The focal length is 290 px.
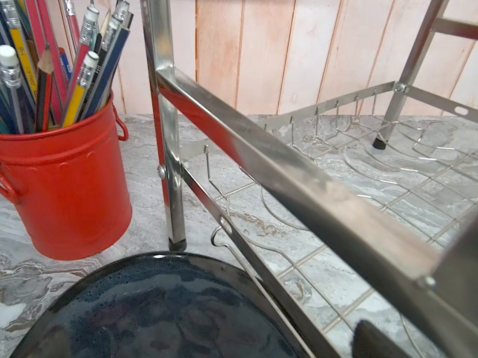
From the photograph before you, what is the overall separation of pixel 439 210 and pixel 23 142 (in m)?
0.381

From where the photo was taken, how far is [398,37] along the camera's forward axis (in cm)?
45.8

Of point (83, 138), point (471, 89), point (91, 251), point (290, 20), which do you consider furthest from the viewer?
point (471, 89)

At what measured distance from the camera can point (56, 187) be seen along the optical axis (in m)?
0.189

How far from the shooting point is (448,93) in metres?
0.517

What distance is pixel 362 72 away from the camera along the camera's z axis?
1.572ft

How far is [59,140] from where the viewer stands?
0.566ft

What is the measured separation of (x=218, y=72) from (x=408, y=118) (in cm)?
31.3

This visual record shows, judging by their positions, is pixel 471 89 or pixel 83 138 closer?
pixel 83 138

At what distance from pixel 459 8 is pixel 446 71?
0.087m

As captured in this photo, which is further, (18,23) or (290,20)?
(290,20)

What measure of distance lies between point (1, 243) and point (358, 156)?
40.6 centimetres

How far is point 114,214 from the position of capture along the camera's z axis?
0.239 m

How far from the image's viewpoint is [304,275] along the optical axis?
245 mm

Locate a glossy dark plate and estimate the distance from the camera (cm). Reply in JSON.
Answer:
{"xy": [163, 332], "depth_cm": 18.9}

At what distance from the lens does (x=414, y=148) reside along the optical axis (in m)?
0.419

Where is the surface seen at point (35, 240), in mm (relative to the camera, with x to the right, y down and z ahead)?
(-169, 48, 222)

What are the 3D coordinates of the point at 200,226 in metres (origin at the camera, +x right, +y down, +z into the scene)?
(-0.039, 0.043, 0.275)
